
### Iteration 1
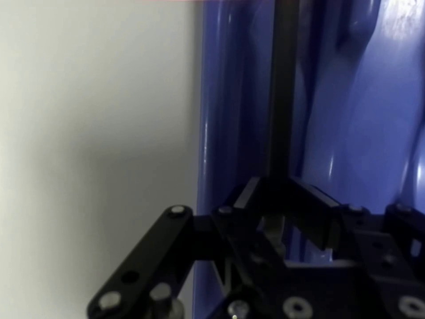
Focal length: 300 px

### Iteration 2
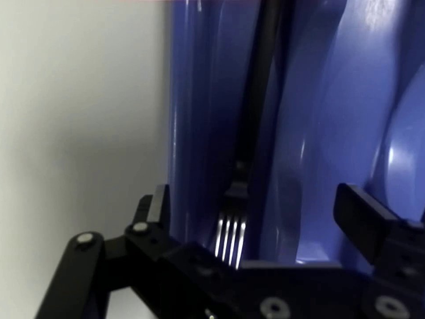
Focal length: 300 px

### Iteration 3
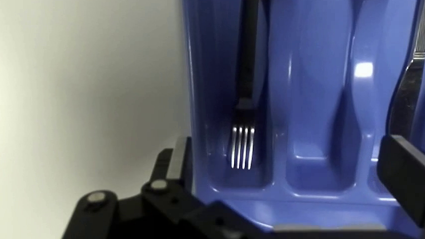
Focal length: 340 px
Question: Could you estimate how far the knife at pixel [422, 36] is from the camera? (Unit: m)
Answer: 0.272 meters

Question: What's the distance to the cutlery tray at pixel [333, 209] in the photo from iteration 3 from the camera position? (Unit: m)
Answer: 0.318 meters

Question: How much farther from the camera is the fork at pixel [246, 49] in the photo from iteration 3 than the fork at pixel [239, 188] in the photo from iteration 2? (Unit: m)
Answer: 0.078 meters

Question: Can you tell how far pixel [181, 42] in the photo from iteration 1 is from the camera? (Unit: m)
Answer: 0.190 meters

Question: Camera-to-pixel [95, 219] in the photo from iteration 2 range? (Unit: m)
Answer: 0.233 meters

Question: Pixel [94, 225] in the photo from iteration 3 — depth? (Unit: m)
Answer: 0.097 meters

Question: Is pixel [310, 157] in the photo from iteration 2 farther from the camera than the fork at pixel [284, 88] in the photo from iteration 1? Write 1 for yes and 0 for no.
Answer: 1

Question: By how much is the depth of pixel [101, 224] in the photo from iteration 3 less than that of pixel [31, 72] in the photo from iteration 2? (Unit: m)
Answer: 0.100 meters

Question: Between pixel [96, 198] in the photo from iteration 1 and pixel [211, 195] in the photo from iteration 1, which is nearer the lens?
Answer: pixel [211, 195] in the photo from iteration 1

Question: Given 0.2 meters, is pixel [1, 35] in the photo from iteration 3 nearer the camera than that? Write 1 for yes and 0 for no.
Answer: 0

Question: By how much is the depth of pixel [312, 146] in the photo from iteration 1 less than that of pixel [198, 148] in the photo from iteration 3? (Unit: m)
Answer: 0.112 meters

